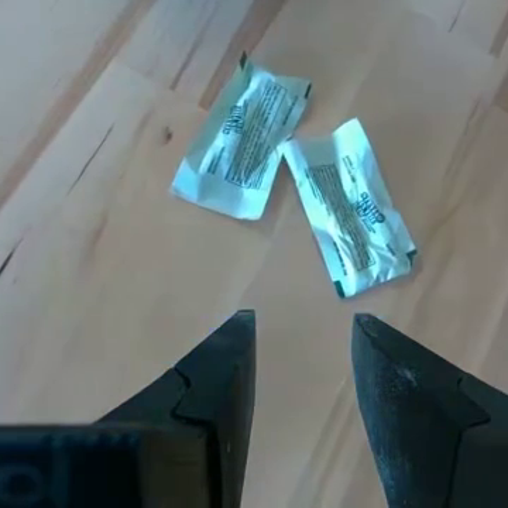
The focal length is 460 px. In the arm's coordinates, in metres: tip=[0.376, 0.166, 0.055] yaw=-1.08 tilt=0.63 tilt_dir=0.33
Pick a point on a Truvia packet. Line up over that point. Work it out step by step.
Truvia packet: at (232, 160)
Where the gripper would land: (280, 352)
Offset right in the image: about -0.018 m
Offset up in the image: about 0.071 m
Image right, in the arm's axes = (cos(yaw), sin(yaw)) = (cos(-1.08), sin(-1.08)) = (0.471, -0.882)
Image up, in the arm's axes = (-sin(yaw), cos(yaw)) = (0.882, 0.471)
Move = offset right * image right + offset up * image up = -0.018 * (0.471, -0.882) + 0.071 * (0.882, 0.471) = (0.054, 0.049) m
Goal = tip + move = (0.376, 0.166) + (0.054, 0.049) = (0.430, 0.215) m
Distance to move = sqrt(0.054^2 + 0.049^2) = 0.073 m
Lined up to begin with (within 0.02 m)? 0.073 >= 0.02, so no
